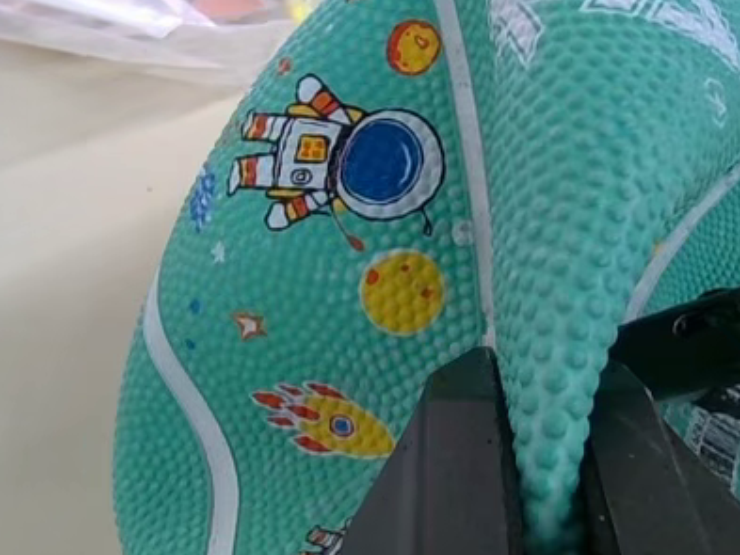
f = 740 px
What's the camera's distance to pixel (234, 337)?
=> roughly 13.5 centimeters
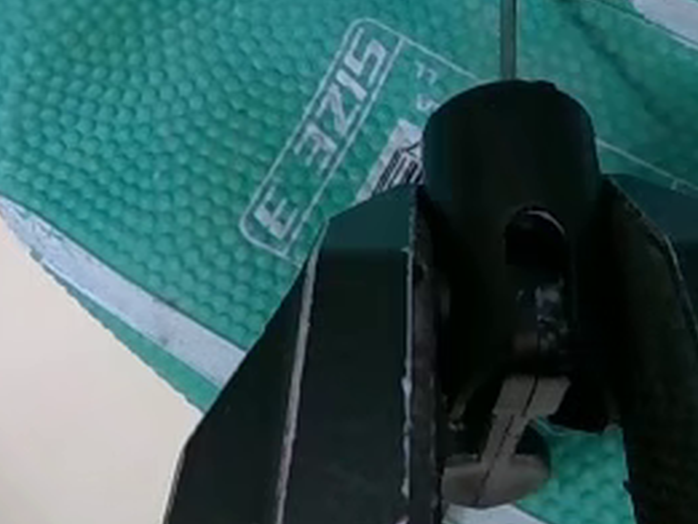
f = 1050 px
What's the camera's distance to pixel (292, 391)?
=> roughly 7.0 centimeters
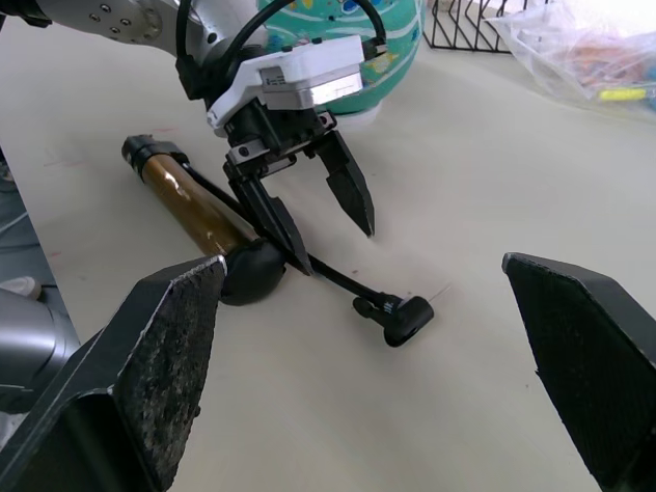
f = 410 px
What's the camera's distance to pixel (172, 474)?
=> roughly 6.9 centimeters
